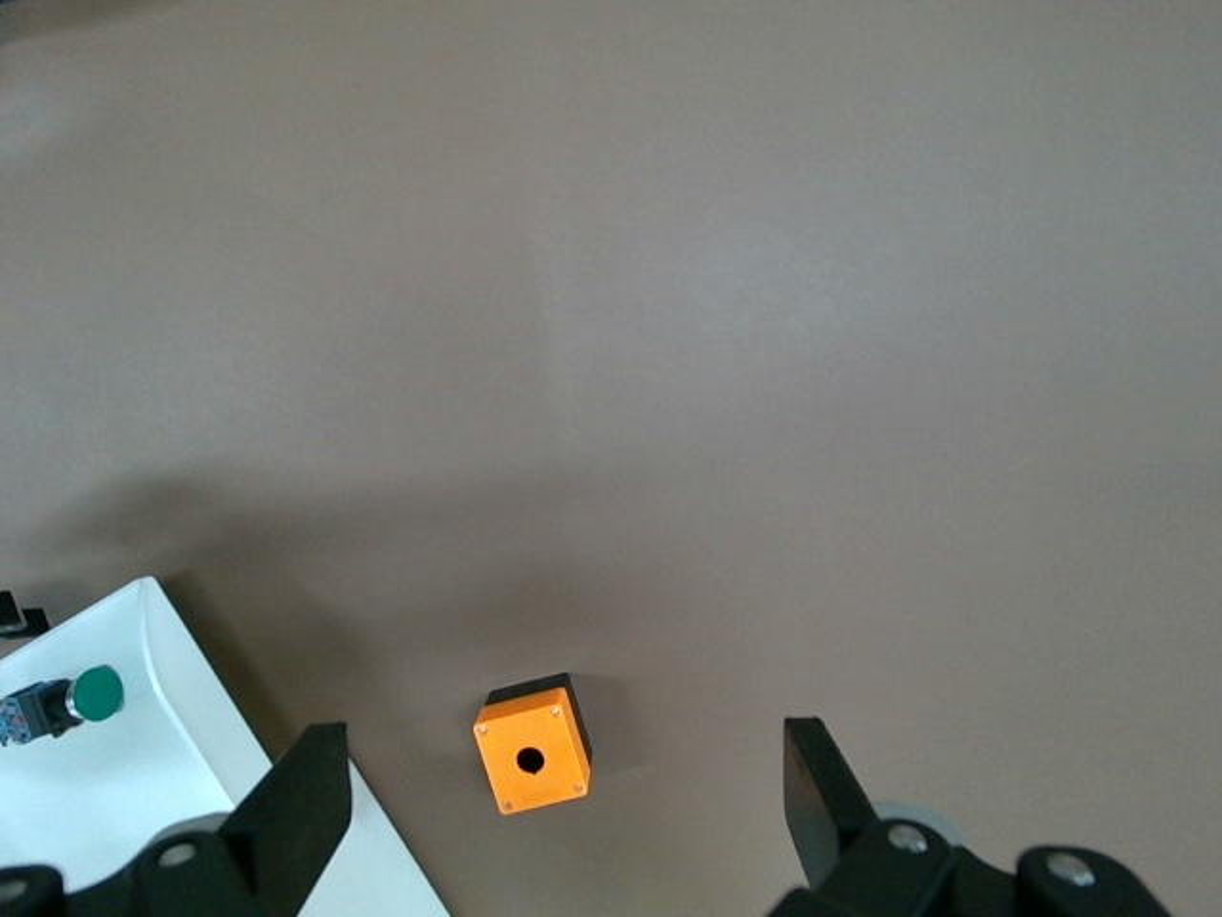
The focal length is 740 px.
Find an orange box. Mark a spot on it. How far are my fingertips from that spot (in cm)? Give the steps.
Where the fingertips would meet: pixel (567, 730), depth ≈ 16.4 cm
Orange box: pixel (531, 740), depth ≈ 57.5 cm
Ahead = object depth − fingertip depth = 57.5 − 16.4 = 41.1 cm
Right of the fingertips ≈ -5.5 cm
Down from the fingertips ≈ 15.8 cm
Straight-line distance = √(ahead² + right² + down²) = √(41.1² + (-5.5)² + 15.8²) = 44.4 cm
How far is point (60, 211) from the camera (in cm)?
59.7
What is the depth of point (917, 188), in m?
0.562
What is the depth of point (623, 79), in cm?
56.2
